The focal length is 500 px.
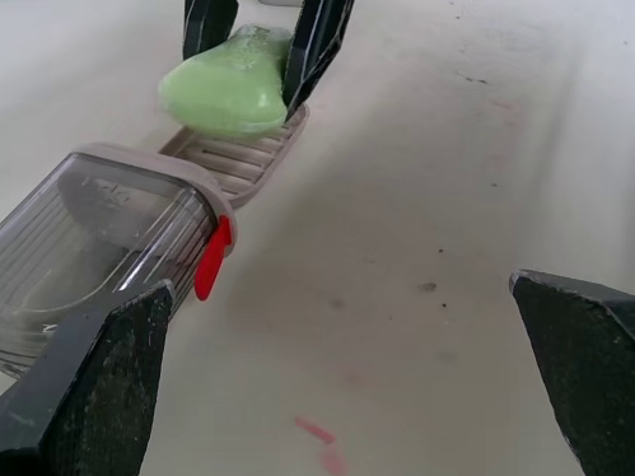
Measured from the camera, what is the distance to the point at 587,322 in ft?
0.262

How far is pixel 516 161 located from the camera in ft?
0.866

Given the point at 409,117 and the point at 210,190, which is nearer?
the point at 210,190

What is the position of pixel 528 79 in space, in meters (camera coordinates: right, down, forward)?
(0.136, -0.102, 0.324)

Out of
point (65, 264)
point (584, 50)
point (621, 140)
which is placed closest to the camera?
point (65, 264)

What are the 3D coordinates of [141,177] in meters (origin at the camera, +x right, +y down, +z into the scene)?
(-0.065, -0.022, 0.183)

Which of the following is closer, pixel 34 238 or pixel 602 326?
pixel 602 326

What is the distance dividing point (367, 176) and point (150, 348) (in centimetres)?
18.0

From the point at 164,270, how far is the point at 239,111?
7.0cm

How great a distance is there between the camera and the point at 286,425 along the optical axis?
161 millimetres

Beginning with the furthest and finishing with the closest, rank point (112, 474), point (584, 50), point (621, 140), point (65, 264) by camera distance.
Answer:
1. point (584, 50)
2. point (621, 140)
3. point (65, 264)
4. point (112, 474)

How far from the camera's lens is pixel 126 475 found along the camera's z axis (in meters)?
0.073

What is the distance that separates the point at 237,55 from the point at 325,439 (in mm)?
152

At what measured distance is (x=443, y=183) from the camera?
0.816 ft

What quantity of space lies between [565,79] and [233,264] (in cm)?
25.3

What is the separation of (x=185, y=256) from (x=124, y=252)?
21mm

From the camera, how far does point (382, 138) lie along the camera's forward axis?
275 millimetres

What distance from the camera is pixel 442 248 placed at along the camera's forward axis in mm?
218

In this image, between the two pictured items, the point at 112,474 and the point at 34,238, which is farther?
the point at 34,238

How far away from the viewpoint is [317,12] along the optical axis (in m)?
0.199

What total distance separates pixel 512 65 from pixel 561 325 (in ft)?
0.968

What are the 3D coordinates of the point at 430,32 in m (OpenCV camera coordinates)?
(0.083, -0.151, 0.369)

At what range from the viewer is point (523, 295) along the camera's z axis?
0.340 feet
